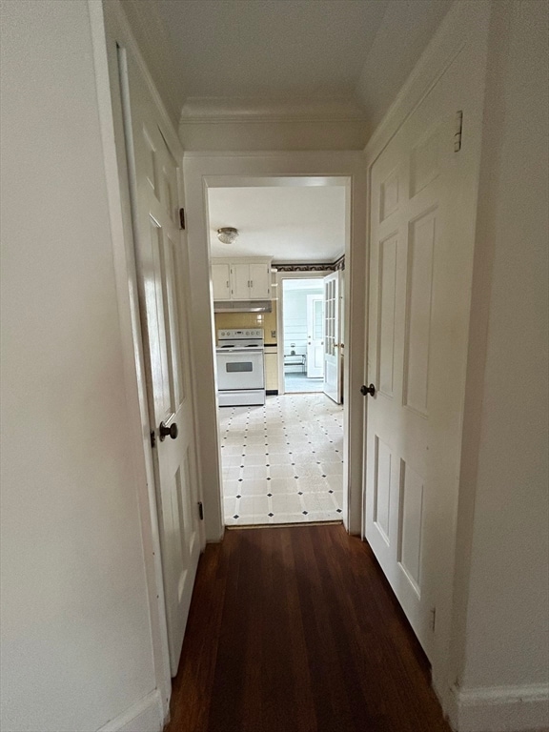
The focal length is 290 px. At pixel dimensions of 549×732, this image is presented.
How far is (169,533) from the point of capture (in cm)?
101

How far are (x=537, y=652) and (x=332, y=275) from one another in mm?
4080

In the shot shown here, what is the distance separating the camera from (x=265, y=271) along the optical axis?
14.3 feet

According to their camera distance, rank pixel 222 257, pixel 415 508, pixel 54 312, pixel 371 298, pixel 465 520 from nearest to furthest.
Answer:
pixel 54 312
pixel 465 520
pixel 415 508
pixel 371 298
pixel 222 257

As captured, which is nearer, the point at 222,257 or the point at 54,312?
the point at 54,312

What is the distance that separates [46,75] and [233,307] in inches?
150

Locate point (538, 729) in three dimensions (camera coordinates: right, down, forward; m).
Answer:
(0.82, 1.13, 0.90)

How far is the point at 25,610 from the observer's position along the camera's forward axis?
0.69m

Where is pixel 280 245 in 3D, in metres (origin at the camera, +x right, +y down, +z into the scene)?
(0.08, -1.57, 3.74)

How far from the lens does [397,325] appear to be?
1194 mm

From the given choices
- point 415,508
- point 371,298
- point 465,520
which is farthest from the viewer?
point 371,298

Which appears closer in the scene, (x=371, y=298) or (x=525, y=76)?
(x=525, y=76)

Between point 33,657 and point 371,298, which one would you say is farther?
point 371,298

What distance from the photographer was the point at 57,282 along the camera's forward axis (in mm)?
665

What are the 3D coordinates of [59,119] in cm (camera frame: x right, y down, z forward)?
(-47, -54, 63)

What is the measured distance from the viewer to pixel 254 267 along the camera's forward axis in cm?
434

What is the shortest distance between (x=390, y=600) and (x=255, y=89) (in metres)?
2.36

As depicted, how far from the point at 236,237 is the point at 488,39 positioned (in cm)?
281

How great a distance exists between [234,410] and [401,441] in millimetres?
3331

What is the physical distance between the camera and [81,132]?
649mm

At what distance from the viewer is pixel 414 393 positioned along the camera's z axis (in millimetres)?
1088

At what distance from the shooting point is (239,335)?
14.8 feet

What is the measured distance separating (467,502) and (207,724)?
108 centimetres
